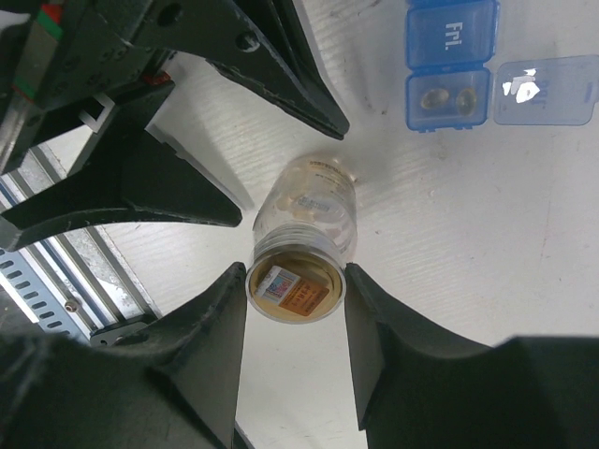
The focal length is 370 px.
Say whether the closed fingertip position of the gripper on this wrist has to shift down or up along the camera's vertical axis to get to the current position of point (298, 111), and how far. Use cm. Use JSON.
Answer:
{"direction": "up", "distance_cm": 6.8}

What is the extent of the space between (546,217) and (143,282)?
0.282m

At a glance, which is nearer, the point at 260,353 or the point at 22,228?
the point at 22,228

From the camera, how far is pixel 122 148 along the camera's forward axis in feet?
0.628

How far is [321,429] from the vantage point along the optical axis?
12.65 inches

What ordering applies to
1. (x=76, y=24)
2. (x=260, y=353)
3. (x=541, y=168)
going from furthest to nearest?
1. (x=260, y=353)
2. (x=541, y=168)
3. (x=76, y=24)

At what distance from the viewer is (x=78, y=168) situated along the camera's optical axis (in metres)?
0.179

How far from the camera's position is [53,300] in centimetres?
31.0

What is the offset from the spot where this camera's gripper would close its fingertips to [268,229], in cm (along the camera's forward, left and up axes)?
(0.1, 1.2, 1.7)

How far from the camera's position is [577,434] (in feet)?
0.097

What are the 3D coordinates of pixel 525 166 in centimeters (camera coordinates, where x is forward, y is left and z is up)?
(20.4, -12.7, 3.5)

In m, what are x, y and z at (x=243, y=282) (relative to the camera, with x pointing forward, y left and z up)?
(0.132, 0.021, -0.020)

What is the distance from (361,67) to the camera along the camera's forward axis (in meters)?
0.196

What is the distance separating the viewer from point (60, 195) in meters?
0.155

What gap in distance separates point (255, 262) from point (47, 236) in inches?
3.76

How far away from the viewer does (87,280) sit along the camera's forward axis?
295 millimetres

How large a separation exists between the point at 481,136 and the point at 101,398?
21.3cm

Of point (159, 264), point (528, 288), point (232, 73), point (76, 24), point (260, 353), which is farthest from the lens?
point (260, 353)

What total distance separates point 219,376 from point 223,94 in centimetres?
17.2

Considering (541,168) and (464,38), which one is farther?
(541,168)

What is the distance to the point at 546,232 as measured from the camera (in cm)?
21.7

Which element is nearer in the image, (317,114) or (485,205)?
(317,114)

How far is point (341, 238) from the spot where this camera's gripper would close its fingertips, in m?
0.026

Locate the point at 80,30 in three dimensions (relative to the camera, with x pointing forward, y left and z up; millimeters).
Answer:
(95, 58, 52)

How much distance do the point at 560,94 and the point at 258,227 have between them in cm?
14.3

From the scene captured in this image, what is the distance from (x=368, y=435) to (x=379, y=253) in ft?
0.504

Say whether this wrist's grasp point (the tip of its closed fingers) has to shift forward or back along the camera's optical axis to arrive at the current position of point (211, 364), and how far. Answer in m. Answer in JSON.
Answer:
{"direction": "back", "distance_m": 0.070}
